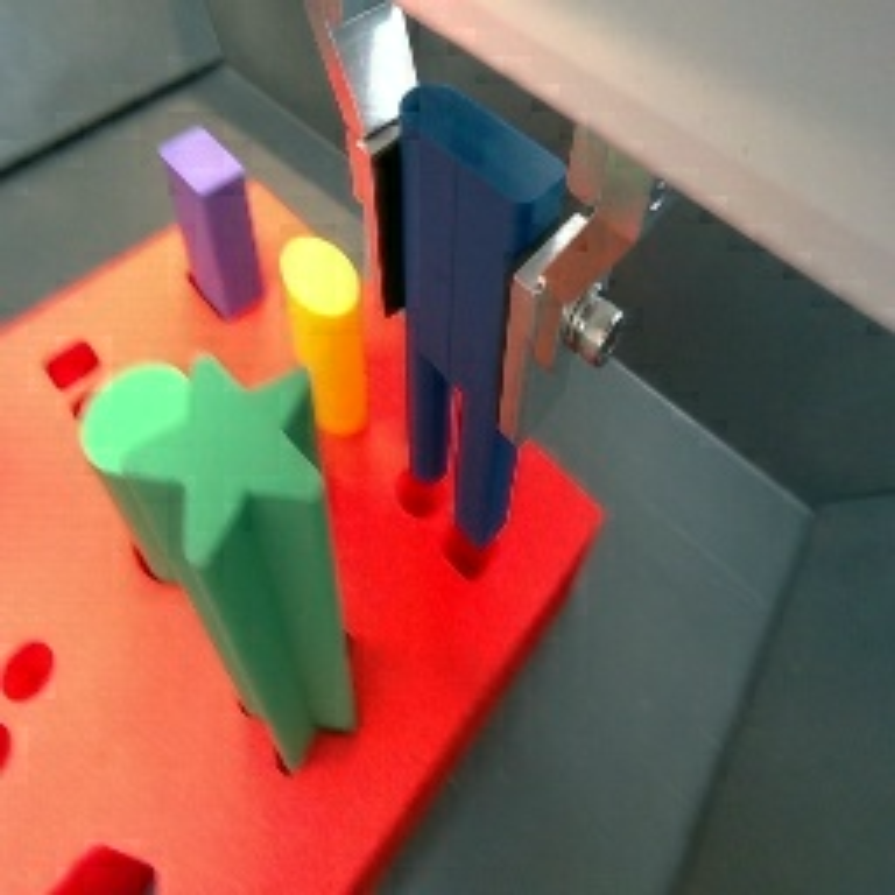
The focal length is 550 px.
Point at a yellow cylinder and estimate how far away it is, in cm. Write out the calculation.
Pixel: (326, 333)
Edge pixels: (294, 338), (361, 335)
Size in the image = sqrt((361 - 294)**2 + (338 - 335)**2) = 67 px
Actual size ~ 2.4 cm
Distance from the camera = focal length * actual size / size in the image = 550 * 2.4 / 67 = 19.7 cm
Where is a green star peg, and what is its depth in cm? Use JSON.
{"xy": [218, 526], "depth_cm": 8.8}
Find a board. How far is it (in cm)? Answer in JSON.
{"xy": [421, 666], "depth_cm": 18.3}
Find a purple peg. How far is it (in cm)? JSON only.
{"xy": [211, 211], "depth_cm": 21.6}
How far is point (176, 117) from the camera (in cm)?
41.4
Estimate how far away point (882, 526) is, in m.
0.245
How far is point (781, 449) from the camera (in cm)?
28.0
